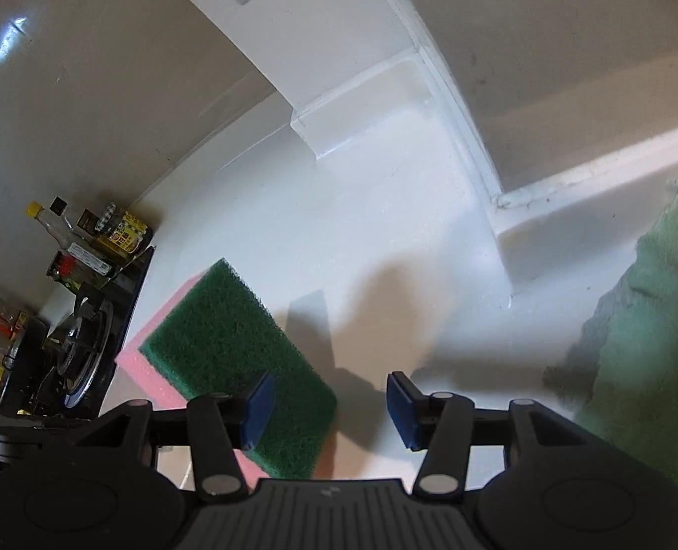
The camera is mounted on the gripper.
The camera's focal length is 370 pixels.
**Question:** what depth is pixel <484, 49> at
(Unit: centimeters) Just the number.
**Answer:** 9.6

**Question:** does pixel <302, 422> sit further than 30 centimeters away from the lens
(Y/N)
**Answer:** N

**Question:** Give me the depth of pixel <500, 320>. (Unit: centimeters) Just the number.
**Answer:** 17.6

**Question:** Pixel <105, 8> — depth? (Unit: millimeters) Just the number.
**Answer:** 317

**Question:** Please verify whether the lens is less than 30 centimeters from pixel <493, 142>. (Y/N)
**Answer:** Y

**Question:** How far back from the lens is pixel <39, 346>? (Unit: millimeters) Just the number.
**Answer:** 658

